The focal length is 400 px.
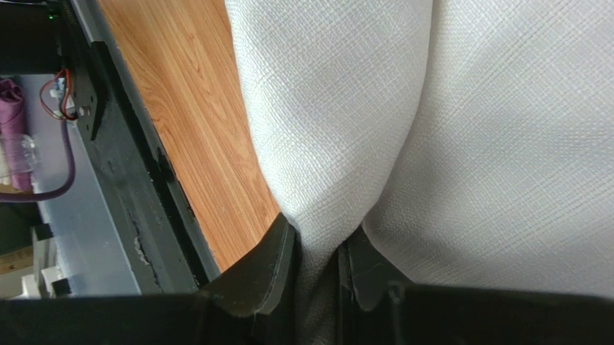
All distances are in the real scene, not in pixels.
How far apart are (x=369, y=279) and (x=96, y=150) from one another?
375 millimetres

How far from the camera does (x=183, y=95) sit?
242 millimetres

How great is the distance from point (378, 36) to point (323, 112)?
2.5cm

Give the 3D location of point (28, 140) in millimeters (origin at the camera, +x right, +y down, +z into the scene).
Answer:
(-485, -56, 699)

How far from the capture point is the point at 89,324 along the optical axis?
1.30 inches

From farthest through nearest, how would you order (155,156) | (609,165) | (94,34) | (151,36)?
(94,34)
(155,156)
(151,36)
(609,165)

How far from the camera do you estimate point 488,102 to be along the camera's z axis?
10.4 centimetres

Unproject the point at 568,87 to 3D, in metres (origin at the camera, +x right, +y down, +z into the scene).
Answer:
(0.061, -0.020, 0.091)

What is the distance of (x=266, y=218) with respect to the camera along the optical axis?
199 millimetres

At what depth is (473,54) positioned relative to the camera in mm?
105

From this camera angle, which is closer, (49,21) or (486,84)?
(486,84)

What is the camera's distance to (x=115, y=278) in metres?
0.441

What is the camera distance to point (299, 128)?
108mm

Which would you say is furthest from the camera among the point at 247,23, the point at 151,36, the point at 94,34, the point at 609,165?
the point at 94,34

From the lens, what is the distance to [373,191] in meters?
0.114

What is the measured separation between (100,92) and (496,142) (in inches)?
13.09

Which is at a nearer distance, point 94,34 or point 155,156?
point 155,156

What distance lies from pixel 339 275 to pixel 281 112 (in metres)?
0.046

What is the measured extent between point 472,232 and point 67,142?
45.6 cm

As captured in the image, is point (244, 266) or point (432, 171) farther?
point (432, 171)

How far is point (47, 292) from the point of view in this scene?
0.811m

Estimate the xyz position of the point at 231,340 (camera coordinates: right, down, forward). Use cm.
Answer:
(-0.9, 1.9, 4.6)

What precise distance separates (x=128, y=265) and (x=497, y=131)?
37.3 cm
